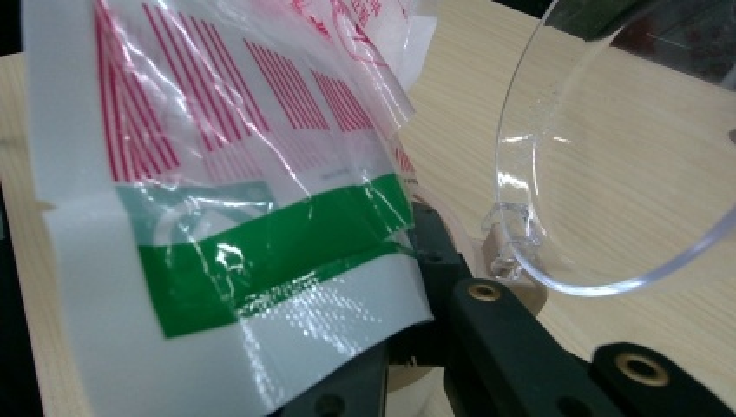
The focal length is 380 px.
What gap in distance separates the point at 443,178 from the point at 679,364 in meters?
0.17

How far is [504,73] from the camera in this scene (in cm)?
39.8

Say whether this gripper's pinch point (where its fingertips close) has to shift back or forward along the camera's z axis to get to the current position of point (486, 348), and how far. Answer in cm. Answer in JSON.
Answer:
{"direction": "back", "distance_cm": 5.3}

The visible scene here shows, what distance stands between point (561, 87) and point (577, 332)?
0.15 meters

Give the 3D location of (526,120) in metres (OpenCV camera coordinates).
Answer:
(0.050, -0.027, 0.119)

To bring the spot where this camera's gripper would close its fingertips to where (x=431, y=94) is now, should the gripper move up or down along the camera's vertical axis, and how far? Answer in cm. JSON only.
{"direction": "up", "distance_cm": 11.6}

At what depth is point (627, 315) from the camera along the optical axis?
0.21 m

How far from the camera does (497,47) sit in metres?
0.44

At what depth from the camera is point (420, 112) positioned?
0.34 m

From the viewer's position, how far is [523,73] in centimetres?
11.3

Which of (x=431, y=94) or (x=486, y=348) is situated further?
(x=431, y=94)

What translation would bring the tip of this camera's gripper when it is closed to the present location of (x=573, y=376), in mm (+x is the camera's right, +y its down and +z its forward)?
(21, 18, -59)

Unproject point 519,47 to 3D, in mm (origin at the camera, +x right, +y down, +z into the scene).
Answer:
(179, -189, 442)

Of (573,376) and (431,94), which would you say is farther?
(431,94)

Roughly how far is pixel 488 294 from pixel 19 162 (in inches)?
14.29

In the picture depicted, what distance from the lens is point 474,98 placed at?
36.4cm

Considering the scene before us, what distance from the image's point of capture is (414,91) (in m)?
0.37

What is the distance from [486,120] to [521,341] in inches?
12.09

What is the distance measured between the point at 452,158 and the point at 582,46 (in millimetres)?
196

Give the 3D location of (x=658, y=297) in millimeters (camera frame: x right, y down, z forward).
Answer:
(171, 53, 220)

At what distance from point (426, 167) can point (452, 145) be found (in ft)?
0.13

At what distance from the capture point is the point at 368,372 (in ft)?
0.20

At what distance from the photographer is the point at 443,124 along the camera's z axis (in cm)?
33.3
